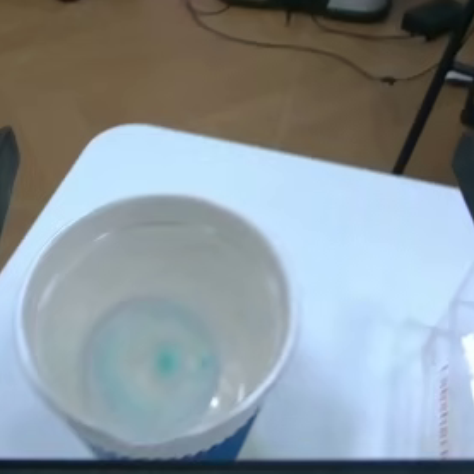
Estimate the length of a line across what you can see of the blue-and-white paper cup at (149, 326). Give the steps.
True size ≈ 7.1 cm
Opposite edges: (21, 326), (291, 326)
Size in the image = 291 - 21 = 270 px
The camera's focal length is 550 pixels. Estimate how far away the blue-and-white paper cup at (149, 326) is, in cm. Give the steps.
Distance = focal length × true size / size in the image = 550 × 7.1 / 270 = 14.5 cm
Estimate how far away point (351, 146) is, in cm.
136.9
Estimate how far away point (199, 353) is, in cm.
14.5
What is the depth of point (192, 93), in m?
1.52
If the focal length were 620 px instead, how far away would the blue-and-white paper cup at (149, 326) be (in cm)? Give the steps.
Distance = focal length × true size / size in the image = 620 × 7.1 / 270 = 16.3 cm
